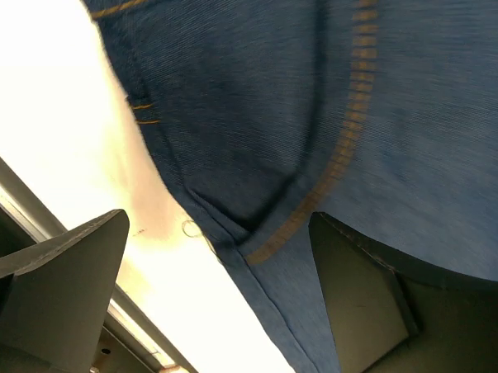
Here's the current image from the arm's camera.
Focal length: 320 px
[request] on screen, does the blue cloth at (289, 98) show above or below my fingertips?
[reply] above
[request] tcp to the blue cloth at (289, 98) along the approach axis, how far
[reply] 0.9 inches
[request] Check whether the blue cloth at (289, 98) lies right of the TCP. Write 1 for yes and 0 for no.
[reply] 1
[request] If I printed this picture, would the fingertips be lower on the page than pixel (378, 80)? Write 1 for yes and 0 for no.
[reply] 1
